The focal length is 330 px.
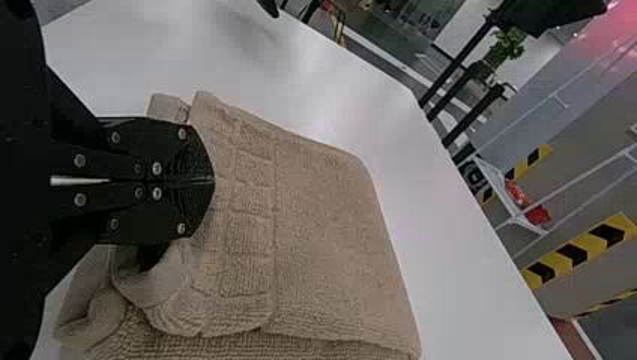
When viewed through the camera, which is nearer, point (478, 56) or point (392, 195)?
point (392, 195)

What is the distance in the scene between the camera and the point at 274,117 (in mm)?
375

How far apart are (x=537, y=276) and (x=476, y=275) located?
191.0 centimetres

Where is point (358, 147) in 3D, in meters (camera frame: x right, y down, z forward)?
(0.047, -0.042, 0.443)

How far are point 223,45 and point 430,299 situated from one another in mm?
396

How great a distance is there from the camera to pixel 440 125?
409.6cm

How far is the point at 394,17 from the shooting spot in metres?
6.333

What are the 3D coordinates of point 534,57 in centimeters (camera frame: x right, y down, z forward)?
(545.3, -313.6, 836.5)

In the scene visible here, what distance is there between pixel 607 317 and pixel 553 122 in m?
1.976

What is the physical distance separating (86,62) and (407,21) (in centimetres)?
723.5

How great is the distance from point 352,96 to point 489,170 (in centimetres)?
175.5

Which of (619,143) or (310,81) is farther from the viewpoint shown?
(619,143)

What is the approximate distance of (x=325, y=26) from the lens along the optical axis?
4.299 meters

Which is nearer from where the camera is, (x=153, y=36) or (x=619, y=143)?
(x=153, y=36)

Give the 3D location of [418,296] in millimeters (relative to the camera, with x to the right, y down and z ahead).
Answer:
(86, 107, 296)

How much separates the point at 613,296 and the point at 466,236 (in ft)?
8.004

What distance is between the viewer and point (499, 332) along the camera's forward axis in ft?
1.064

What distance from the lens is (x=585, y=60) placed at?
204.4 cm

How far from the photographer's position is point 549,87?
7.200ft

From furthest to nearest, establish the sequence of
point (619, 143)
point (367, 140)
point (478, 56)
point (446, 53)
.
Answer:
point (478, 56)
point (446, 53)
point (619, 143)
point (367, 140)

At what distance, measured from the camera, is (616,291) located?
80.14 inches

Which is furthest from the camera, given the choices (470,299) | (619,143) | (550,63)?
(550,63)

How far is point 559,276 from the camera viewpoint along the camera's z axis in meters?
1.829
